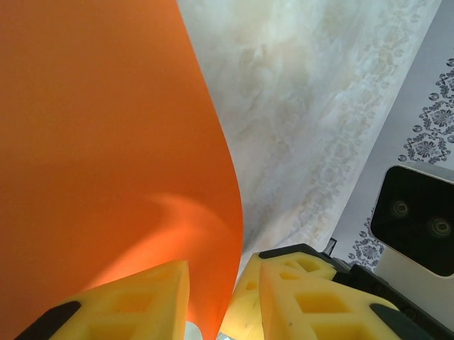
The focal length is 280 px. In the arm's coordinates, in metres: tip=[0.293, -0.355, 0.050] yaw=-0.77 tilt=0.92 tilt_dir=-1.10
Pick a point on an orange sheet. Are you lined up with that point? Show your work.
Orange sheet: pixel (118, 185)
Going straight down, the gripper lands at: (162, 227)
Error right in the image ≈ -0.010 m
Error up in the image ≈ 0.029 m
Image right, in the arm's axes = (cos(yaw), sin(yaw)) = (cos(-0.77), sin(-0.77)) = (0.718, -0.696)
Image up, in the arm's axes = (-sin(yaw), cos(yaw)) = (0.696, 0.718)
Move = error right · image right + error up · image up = -0.010 · (0.718, -0.696) + 0.029 · (0.696, 0.718) = (0.013, 0.028) m
Goal = tip + move = (0.293, -0.355) + (0.013, 0.028) = (0.306, -0.327) m
Distance to move = √(0.013² + 0.028²) = 0.031 m
Lined up (within 0.02 m)? 0.031 ≥ 0.02, so no
